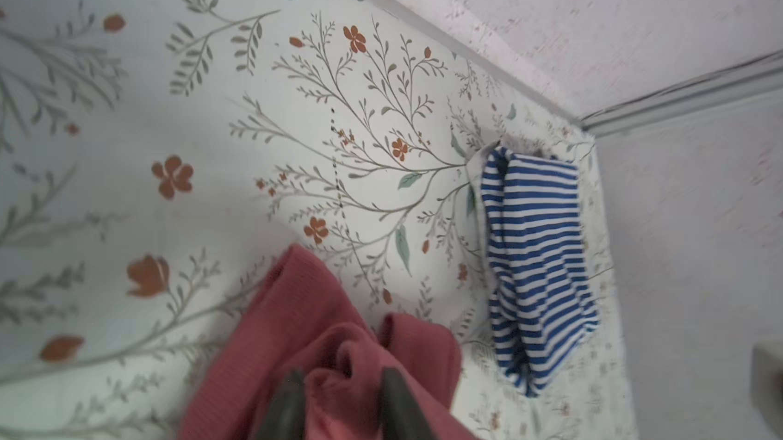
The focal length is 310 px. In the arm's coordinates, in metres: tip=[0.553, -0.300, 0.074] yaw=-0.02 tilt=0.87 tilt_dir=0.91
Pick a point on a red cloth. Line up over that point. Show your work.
Red cloth: pixel (303, 328)
Where the gripper would land: (284, 358)
Gap right in the picture ~ 0.009 m
Gap up in the picture ~ 0.010 m
Picture right, in the arm's axes = (cos(yaw), sin(yaw)) = (cos(-0.02), sin(-0.02)) = (1.000, -0.020)
Picture up, in the arm's axes = (-sin(yaw), cos(yaw)) = (0.020, 1.000)
Move = gap right * picture right + gap up * picture up = 0.009 * (1.000, -0.020) + 0.010 * (0.020, 1.000) = (0.009, 0.010) m
Goal = tip + move = (0.553, -0.300) + (0.009, 0.010) = (0.562, -0.290) m
Length of the move = sqrt(0.009**2 + 0.010**2) = 0.013 m
Lined up before moving (within 0.02 m)? 0.013 < 0.02, so yes
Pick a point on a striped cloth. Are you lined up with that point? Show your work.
Striped cloth: pixel (544, 314)
Where the gripper would land: (284, 358)
Gap right in the picture ~ 0.226 m
Gap up in the picture ~ 0.001 m
Picture right, in the arm's axes = (cos(yaw), sin(yaw)) = (cos(-0.02), sin(-0.02)) = (1.000, -0.020)
Picture up, in the arm's axes = (-sin(yaw), cos(yaw)) = (0.020, 1.000)
Move = gap right * picture right + gap up * picture up = 0.226 * (1.000, -0.020) + 0.001 * (0.020, 1.000) = (0.226, -0.004) m
Goal = tip + move = (0.553, -0.300) + (0.226, -0.004) = (0.779, -0.304) m
Length of the move = sqrt(0.226**2 + (-0.004)**2) = 0.226 m
Lined up (within 0.02 m)? 0.226 >= 0.02, so no
